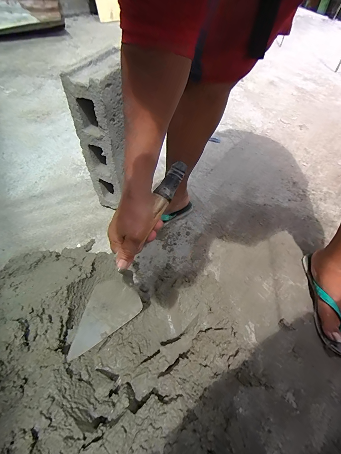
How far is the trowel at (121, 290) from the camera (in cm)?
42.0
